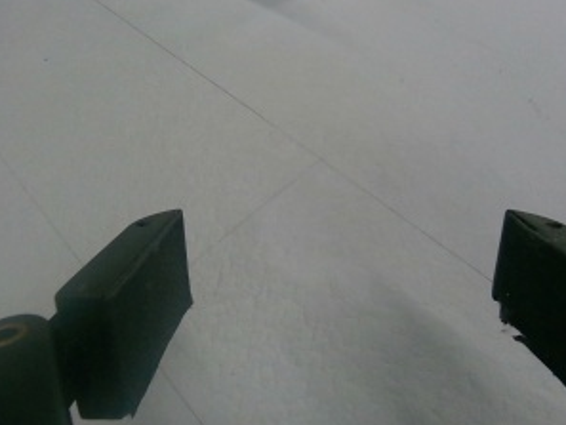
<question>Estimate the distance that separates the spot at (324,223) and the spot at (427,210).
a: 4 centimetres
b: 2 centimetres</question>
<answer>a</answer>
<question>Need to know if the spot at (464,25) is further from the camera than the spot at (262,149).
a: Yes
b: No</question>
<answer>a</answer>
<question>Could you figure out which of the spot at (324,223) and the spot at (303,328) is farther away?
a: the spot at (303,328)
b: the spot at (324,223)</question>
<answer>b</answer>
<question>For the log: distance between the spot at (464,25) and the spot at (303,328)?
a: 18 centimetres
b: 38 centimetres
c: 13 centimetres
d: 26 centimetres</question>
<answer>a</answer>
<question>distance camera the spot at (427,210)
a: 6 centimetres
b: 4 centimetres
c: 9 centimetres
d: 15 centimetres</question>
<answer>d</answer>
<question>As seen in the photo, which lies farther from the camera: the spot at (511,363) or the spot at (519,279)?
a: the spot at (511,363)
b: the spot at (519,279)</question>
<answer>a</answer>
